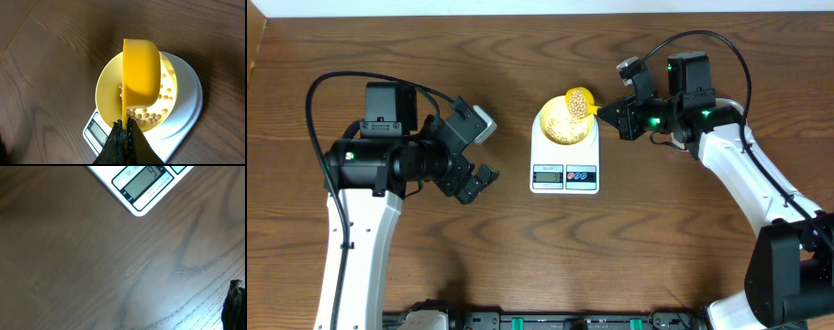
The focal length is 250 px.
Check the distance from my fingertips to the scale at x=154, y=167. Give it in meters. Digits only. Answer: 0.259
